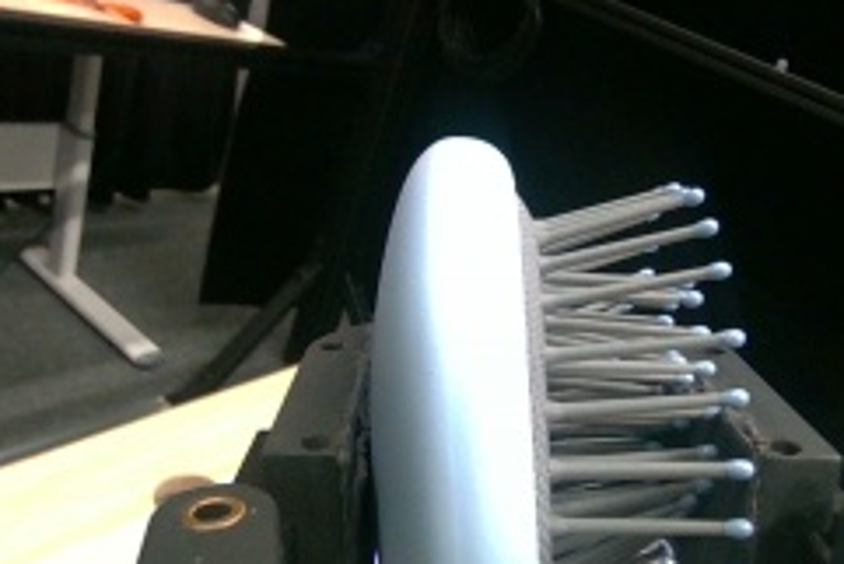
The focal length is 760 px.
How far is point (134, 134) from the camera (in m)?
2.19
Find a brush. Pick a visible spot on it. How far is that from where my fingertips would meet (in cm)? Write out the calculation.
Where the fingertips would meet: at (513, 390), depth ~ 11.4 cm
Brush: at (586, 348), depth ~ 9.3 cm
Ahead = object depth - fingertip depth = 9.3 - 11.4 = -2.1 cm
Right of the fingertips ~ 0.7 cm
Down from the fingertips ~ -0.6 cm
Distance = sqrt(ahead**2 + right**2 + down**2) = sqrt((-2.1)**2 + 0.7**2 + (-0.6)**2) = 2.3 cm
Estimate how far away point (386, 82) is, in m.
1.47
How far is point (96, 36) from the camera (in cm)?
103.8
